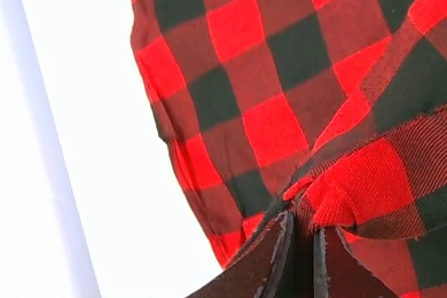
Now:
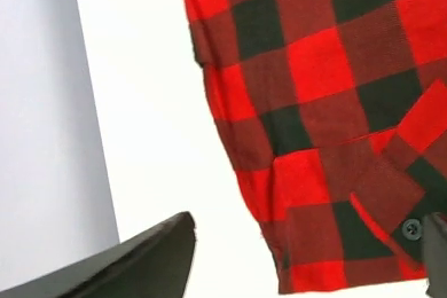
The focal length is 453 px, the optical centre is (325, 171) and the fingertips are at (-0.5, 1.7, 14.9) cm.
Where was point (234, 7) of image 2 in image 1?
[190, 84]
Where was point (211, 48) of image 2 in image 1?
[173, 124]
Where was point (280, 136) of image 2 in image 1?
[245, 199]
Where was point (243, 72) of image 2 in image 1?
[205, 143]
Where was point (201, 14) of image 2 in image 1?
[160, 93]
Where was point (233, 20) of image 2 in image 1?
[190, 96]
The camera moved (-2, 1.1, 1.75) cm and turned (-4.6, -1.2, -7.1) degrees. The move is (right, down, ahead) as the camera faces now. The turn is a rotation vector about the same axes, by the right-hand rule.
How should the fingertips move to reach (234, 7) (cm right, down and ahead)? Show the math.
Same point in image 1: (190, 84)
Lens distortion: small
With the camera's turn undone = (190, 84) rotated by (4.6, 1.2, 7.1) degrees = (212, 31)
Parallax in y = 31 - 7 = 24 px
Pixels from centre = 31 - 171 = -140 px
Depth = (focal length * move down - pixels from centre * move ahead) / parallax = (453 * 1.1 - (-140) * 1.75) / 24 = (498.3 - (-245)) / 24 = 743.3 / 24 = 31.0 cm
Right of the camera = (x - centre x) * depth / focal length = (234 - 325) * 31.0 / 453 = -6.2 cm
Down from the camera = (y - centre y) * depth / focal length = (7 - 171) * 31.0 / 453 = -11.2 cm
Offset = (right, down, depth) - fingertips = (-6.2, -11.2, 31.0) - (-0.5, 1.7, 14.9) = (-5.7, -12.9, 16.1) cm
Between the fingers? no
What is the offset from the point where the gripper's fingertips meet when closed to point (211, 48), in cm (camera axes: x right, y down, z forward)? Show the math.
Same point in image 1: (173, 124)
Lens distortion: small
With the camera's turn undone = (173, 124) rotated by (4.6, 1.2, 7.1) degrees = (191, 69)
Parallax in y = 69 - 48 = 21 px
Pixels from centre = 69 - 171 = -102 px
Depth = (focal length * move down - pixels from centre * move ahead) / parallax = (453 * 1.1 - (-102) * 1.75) / 21 = (498.3 - (-178.5)) / 21 = 676.8 / 21 = 32.2 cm
Right of the camera = (x - centre x) * depth / focal length = (211 - 325) * 32.2 / 453 = -8.1 cm
Down from the camera = (y - centre y) * depth / focal length = (48 - 171) * 32.2 / 453 = -8.7 cm
Offset = (right, down, depth) - fingertips = (-8.1, -8.7, 32.2) - (-0.5, 1.7, 14.9) = (-7.6, -10.4, 17.3) cm
Between the fingers? no
